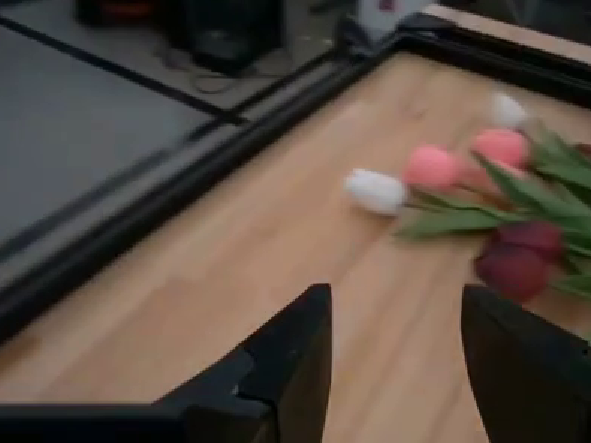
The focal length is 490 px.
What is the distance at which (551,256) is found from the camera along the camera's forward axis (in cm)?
29.8

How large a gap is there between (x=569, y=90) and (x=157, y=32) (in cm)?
257.5

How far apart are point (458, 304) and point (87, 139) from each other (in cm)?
190.9

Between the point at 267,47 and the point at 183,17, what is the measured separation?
0.414 meters

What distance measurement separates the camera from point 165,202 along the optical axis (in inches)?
14.17

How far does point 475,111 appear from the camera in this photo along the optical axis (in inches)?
18.94

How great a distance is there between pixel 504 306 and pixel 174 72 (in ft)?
8.085

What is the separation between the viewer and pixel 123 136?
1972 millimetres

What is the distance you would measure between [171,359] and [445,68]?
1.470 feet

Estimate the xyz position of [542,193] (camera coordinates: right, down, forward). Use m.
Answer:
(0.186, -0.021, 0.345)

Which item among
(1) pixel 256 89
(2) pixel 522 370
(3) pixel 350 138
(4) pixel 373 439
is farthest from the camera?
(1) pixel 256 89

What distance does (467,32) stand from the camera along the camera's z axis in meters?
0.588

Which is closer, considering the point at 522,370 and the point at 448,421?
the point at 522,370

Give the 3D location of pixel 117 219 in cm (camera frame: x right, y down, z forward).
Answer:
(-11.7, -0.2, 34.0)

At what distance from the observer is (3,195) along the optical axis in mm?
1715

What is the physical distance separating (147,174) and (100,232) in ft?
5.016

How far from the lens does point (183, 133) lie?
6.548 ft

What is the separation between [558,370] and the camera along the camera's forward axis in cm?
6.3

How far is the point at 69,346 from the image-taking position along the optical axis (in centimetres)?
28.8

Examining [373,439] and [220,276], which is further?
[220,276]

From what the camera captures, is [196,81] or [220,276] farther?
[196,81]

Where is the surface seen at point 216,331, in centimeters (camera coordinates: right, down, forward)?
(-4.6, 6.5, 29.3)

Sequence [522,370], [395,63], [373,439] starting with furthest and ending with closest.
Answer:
[395,63], [373,439], [522,370]
